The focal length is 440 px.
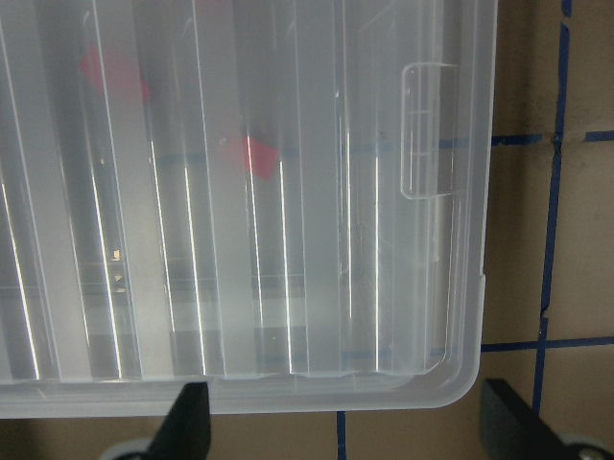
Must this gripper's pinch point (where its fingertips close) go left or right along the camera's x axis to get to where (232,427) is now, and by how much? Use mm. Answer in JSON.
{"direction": "left", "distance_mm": 107}

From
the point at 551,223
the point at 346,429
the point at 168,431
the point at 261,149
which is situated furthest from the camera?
the point at 346,429

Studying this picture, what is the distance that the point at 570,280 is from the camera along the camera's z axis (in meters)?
0.501

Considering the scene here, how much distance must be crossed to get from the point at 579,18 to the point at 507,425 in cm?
46.1

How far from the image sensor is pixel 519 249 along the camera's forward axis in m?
0.491

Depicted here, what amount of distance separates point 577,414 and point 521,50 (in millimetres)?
435

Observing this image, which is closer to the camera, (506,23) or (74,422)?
(506,23)

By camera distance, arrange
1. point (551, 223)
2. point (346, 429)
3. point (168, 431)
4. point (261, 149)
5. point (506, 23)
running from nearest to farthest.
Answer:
1. point (168, 431)
2. point (261, 149)
3. point (506, 23)
4. point (551, 223)
5. point (346, 429)

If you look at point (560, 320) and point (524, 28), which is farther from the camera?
point (560, 320)

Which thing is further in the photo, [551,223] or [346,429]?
[346,429]

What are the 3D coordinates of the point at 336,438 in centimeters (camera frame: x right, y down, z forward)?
(2.9, 25.8, 54.0)

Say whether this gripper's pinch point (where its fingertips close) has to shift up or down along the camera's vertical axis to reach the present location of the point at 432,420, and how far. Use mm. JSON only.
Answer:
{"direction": "down", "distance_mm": 175}

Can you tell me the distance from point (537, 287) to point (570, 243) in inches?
2.33

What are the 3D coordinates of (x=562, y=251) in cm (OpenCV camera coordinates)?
(27.8, 2.7, 49.3)

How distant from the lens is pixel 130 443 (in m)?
0.534

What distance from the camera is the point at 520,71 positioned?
0.448m

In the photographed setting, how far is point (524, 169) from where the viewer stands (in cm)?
47.1

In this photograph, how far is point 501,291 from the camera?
0.502 metres

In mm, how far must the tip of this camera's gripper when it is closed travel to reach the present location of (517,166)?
393

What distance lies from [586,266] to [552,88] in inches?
7.96

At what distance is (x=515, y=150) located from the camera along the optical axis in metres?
0.466

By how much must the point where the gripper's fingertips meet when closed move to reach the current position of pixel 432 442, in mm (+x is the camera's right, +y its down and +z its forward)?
(136, 206, 386)

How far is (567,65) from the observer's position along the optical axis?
0.448 meters

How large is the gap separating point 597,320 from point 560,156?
20.0 cm

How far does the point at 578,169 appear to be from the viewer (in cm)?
47.2

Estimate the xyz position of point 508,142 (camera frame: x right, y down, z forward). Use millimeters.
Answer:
(205, -89, 464)

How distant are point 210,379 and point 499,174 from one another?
1.173 ft
